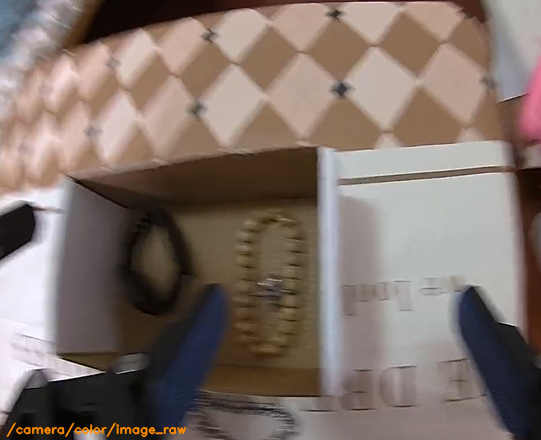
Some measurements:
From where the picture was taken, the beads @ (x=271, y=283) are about 23.1 cm away.
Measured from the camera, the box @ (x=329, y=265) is 15.9 cm away.
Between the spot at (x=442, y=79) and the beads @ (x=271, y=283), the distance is 19.9 cm.
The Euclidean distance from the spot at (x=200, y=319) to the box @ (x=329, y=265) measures 7.5 cm.
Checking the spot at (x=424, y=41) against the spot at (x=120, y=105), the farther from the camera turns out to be the spot at (x=120, y=105).
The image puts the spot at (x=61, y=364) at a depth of 27.1 cm.
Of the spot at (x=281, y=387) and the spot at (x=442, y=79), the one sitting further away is the spot at (x=442, y=79).
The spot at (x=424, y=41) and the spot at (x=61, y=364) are 42.7 cm apart.
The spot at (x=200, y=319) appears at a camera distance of 10.2 cm.
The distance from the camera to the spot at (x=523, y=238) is 57.9 cm.
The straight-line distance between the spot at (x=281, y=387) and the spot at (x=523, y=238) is 63.9 cm.
